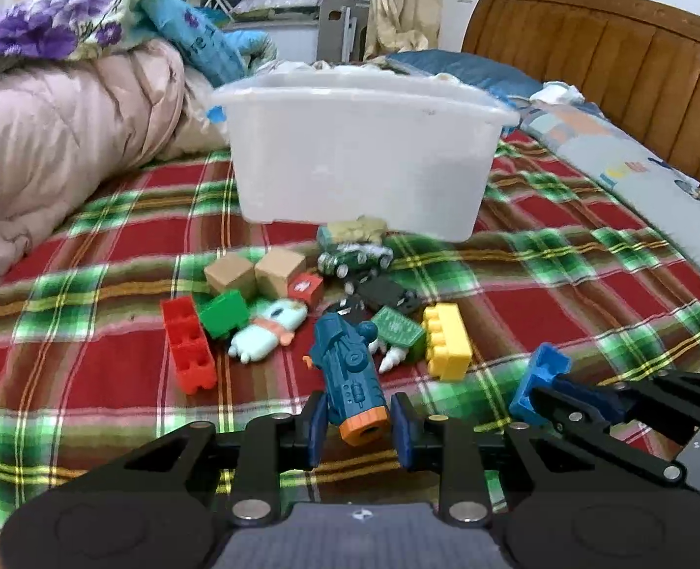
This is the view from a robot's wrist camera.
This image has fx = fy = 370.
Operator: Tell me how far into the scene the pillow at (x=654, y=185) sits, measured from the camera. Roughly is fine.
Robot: 19 in
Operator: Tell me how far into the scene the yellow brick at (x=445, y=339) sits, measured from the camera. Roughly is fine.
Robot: 8 in
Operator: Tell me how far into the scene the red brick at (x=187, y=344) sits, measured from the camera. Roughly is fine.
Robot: 8 in
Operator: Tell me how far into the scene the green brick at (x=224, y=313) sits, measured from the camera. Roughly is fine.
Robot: 9 in
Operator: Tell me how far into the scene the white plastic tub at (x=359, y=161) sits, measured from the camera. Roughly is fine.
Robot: 12 in
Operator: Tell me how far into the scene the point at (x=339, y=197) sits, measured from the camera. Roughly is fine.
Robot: 13 in
